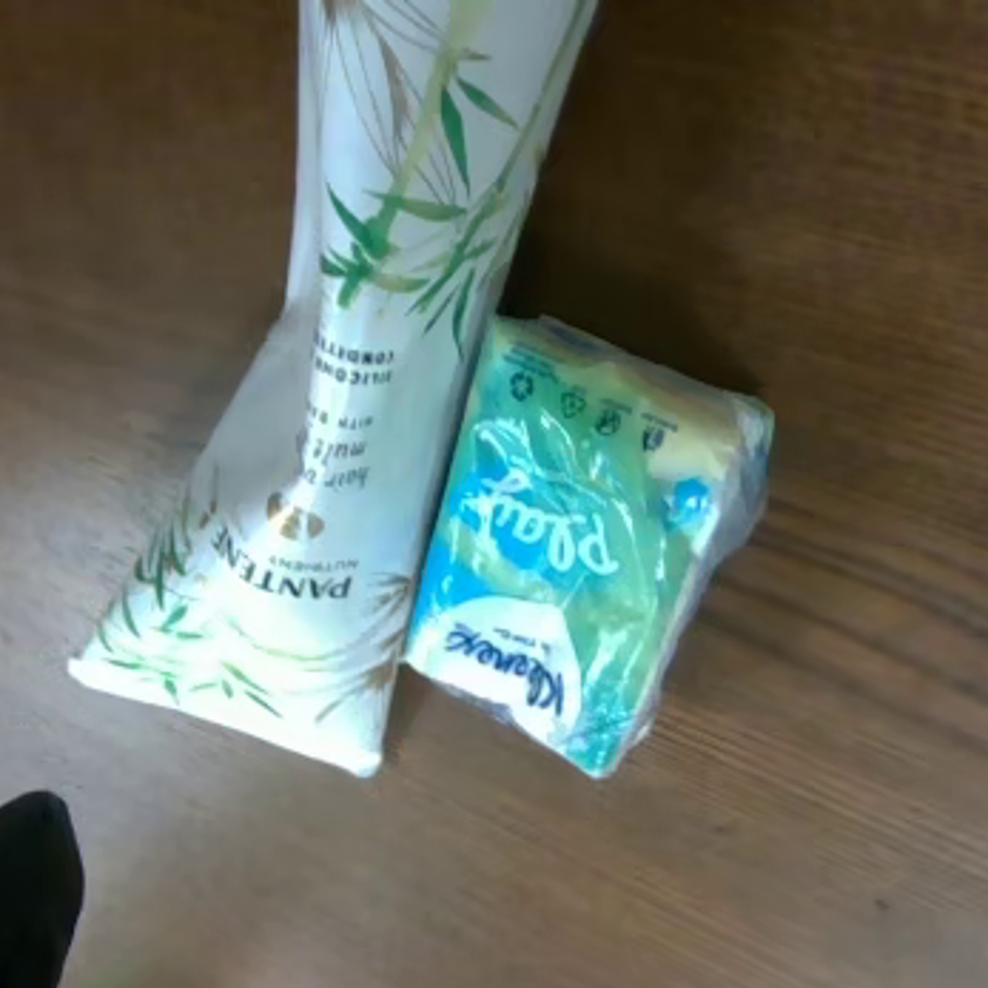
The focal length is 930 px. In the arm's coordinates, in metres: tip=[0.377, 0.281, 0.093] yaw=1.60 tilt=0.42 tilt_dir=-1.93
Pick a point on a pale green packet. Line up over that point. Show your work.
Pale green packet: at (602, 502)
Where the gripper would land: (694, 609)
Error right in the image ~ -0.016 m
Error up in the image ~ 0.017 m
Image right, in the arm's axes = (cos(yaw), sin(yaw)) = (cos(1.60), sin(1.60)) = (-0.029, 1.000)
Image up, in the arm's axes = (-sin(yaw), cos(yaw)) = (-1.000, -0.029)
Move = error right * image right + error up * image up = -0.016 * (-0.029, 1.000) + 0.017 * (-1.000, -0.029) = (-0.017, -0.016) m
Goal = tip + move = (0.377, 0.281) + (-0.017, -0.016) = (0.360, 0.265) m
Distance to move = sqrt((-0.017)**2 + (-0.016)**2) = 0.023 m
Lined up before moving (within 0.02 m)? 0.023 >= 0.02, so no
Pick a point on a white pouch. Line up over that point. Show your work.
White pouch: at (251, 627)
Where the gripper would land: (694, 609)
Error right in the image ~ -0.087 m
Error up in the image ~ -0.014 m
Image right, in the arm's axes = (cos(yaw), sin(yaw)) = (cos(1.60), sin(1.60)) = (-0.029, 1.000)
Image up, in the arm's axes = (-sin(yaw), cos(yaw)) = (-1.000, -0.029)
Move = error right * image right + error up * image up = -0.087 * (-0.029, 1.000) + (-0.014) * (-1.000, -0.029) = (0.017, -0.087) m
Goal = tip + move = (0.377, 0.281) + (0.017, -0.087) = (0.394, 0.194) m
Distance to move = sqrt(0.017**2 + (-0.087)**2) = 0.089 m
Lined up before moving (within 0.02 m)? 0.089 >= 0.02, so no
